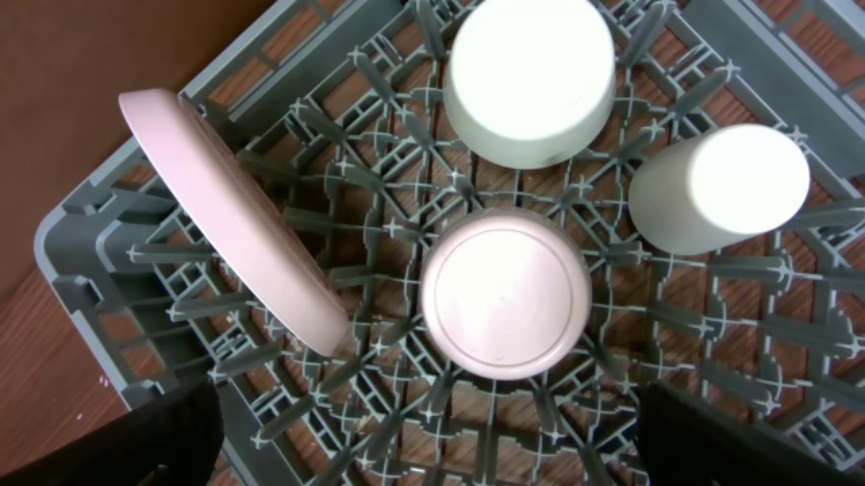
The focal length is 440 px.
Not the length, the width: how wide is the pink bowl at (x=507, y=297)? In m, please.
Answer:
Best guess: 0.100 m.
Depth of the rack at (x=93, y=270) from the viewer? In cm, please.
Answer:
I'd say 33.8 cm.
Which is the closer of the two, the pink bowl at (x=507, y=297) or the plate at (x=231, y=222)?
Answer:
The plate sits closer.
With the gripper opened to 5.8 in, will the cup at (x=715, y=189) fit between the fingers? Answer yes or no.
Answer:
yes
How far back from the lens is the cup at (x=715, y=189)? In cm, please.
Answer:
Around 22.5 cm.
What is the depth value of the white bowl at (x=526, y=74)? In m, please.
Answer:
Looks like 0.265 m.
